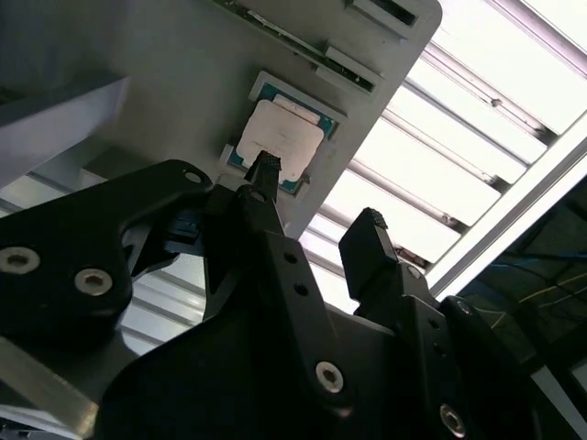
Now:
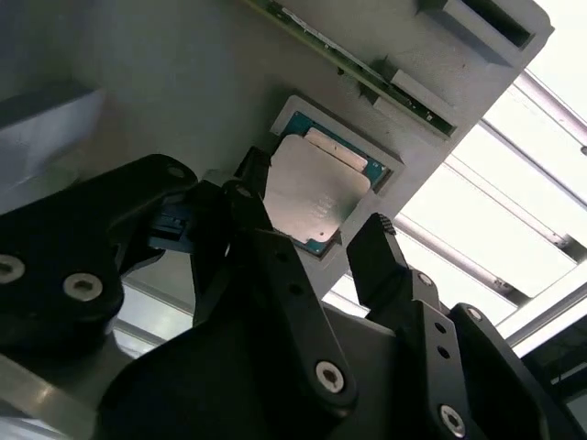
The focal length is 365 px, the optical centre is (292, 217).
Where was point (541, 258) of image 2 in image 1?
[473, 192]
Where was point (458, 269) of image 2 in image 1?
[408, 205]
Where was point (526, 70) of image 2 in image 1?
[431, 42]
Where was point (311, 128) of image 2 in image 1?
[277, 94]
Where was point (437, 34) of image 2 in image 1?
[362, 20]
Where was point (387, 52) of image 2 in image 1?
[328, 35]
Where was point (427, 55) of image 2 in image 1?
[356, 36]
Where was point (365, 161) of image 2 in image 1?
[318, 117]
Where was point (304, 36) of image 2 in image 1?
[263, 28]
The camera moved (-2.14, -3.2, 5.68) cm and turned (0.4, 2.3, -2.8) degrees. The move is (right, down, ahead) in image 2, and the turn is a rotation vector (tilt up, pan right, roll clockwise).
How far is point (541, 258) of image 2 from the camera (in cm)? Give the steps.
Match in image 1: (473, 192)
Lens distortion: small
Corrected for the turn = (473, 192) rotated by (-0.4, -2.3, 2.8) degrees = (456, 203)
Disparity in x = 456 - 541 = -85 px
Pixels from centre = 456 - 292 = 164 px
Depth = (focal length × move right - pixels from centre × move ahead) / disparity = (365 × (-2.14) - 164 × 5.68) / (-85) = (-781.1 - 931.52) / (-85) = -1712.62 / (-85) = 20.1 cm
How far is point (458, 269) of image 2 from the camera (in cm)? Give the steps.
Match in image 1: (408, 205)
Lens distortion: small
Corrected for the turn = (408, 205) rotated by (-0.4, -2.3, 2.8) degrees = (392, 213)
Disparity in x = 392 - 458 = -66 px
Pixels from centre = 392 - 292 = 100 px
Depth = (focal length × move right - pixels from centre × move ahead) / disparity = (365 × (-2.14) - 100 × 5.68) / (-66) = (-781.1 - 568) / (-66) = -1349.1 / (-66) = 20.4 cm
